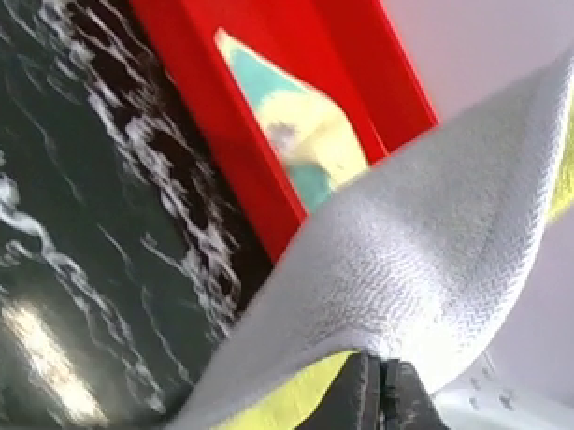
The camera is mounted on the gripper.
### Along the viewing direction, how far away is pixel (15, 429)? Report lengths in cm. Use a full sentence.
From the viewpoint of this photo, pixel (15, 429) is 51.3 centimetres away.

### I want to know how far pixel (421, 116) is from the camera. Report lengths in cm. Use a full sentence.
The depth of pixel (421, 116) is 86.1 centimetres.

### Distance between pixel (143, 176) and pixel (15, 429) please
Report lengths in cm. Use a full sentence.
The distance separating pixel (143, 176) and pixel (15, 429) is roughly 23.5 centimetres.

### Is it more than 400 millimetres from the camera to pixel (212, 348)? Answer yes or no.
Yes.

